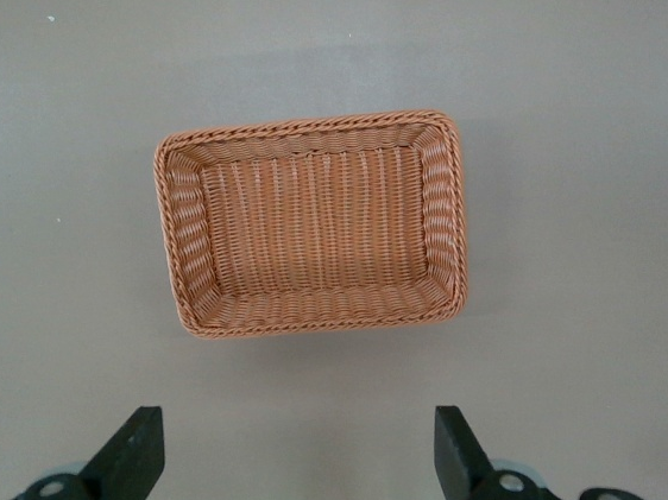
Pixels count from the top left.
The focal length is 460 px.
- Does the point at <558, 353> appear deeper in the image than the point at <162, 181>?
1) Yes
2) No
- 1
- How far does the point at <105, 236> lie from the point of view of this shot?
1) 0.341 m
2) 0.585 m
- 2
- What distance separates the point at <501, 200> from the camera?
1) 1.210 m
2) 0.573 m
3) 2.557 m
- 2
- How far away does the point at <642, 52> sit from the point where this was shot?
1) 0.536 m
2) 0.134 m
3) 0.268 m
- 1
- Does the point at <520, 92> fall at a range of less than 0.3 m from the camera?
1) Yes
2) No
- 2
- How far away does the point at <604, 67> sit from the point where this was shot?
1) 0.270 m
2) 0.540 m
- 2
